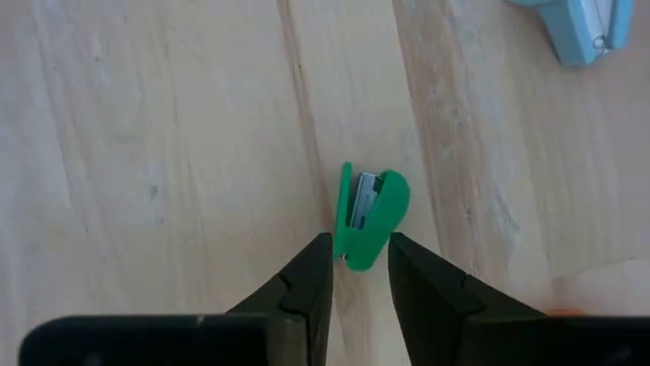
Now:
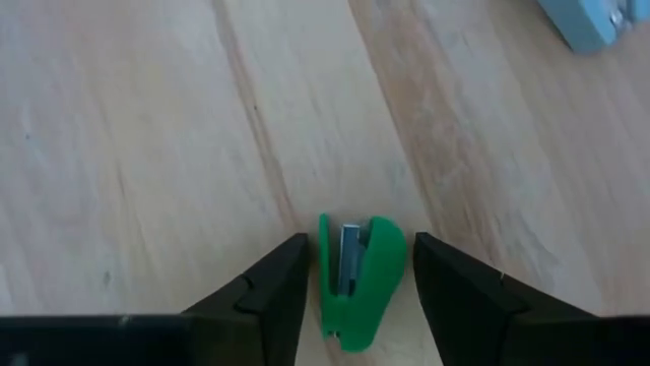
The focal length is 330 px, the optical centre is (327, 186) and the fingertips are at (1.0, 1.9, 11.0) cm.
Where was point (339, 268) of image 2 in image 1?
[354, 205]
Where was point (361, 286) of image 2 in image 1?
[369, 222]
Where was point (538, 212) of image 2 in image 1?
[510, 189]
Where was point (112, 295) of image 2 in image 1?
[158, 206]
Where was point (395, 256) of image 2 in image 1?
[400, 201]
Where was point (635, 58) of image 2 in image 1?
[607, 79]
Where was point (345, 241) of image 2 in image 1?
[362, 185]
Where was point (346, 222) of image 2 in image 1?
[365, 171]
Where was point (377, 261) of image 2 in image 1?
[384, 206]
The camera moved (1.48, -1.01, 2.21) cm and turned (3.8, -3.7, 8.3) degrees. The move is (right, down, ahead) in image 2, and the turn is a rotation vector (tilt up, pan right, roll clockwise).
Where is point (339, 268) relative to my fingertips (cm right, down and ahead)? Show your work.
In image 1: (354, 205)
Lens distortion: small
With the camera's turn undone = (354, 205) rotated by (-3.8, 3.7, -8.3) degrees = (380, 222)
Disparity in y = 222 - 268 = -46 px
Pixels from centre = 222 - 186 = 36 px
Depth = (focal length * move down - pixels from centre * move ahead) / disparity = (330 * (-1.01) - 36 * 2.21) / (-46) = (-333.3 - 79.56) / (-46) = -412.86 / (-46) = 9.0 cm
Right of the camera = (x - centre x) * depth / focal length = (339 - 327) * 9.0 / 330 = 0.3 cm
Down from the camera = (y - centre y) * depth / focal length = (268 - 186) * 9.0 / 330 = 2.2 cm
From the fingertips = (right, down, depth) - fingertips = (0.3, 2.2, 9.0) - (1.0, 1.9, 11.0) = (-0.7, 0.3, -2.0) cm
Between the fingers? yes
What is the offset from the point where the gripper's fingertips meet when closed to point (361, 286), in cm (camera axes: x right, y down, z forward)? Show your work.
In image 1: (369, 222)
Lens distortion: small
With the camera's turn undone = (369, 222) rotated by (-3.8, 3.7, -8.3) degrees = (398, 237)
Disparity in y = 237 - 286 = -49 px
Pixels from centre = 237 - 186 = 51 px
Depth = (focal length * move down - pixels from centre * move ahead) / disparity = (330 * (-1.01) - 51 * 2.21) / (-49) = (-333.3 - 112.71) / (-49) = -446.01 / (-49) = 9.1 cm
Right of the camera = (x - centre x) * depth / focal length = (361 - 327) * 9.1 / 330 = 0.9 cm
Down from the camera = (y - centre y) * depth / focal length = (286 - 186) * 9.1 / 330 = 2.8 cm
From the fingertips = (right, down, depth) - fingertips = (0.9, 2.8, 9.1) - (1.0, 1.9, 11.0) = (-0.1, 0.9, -1.9) cm
Between the fingers? yes
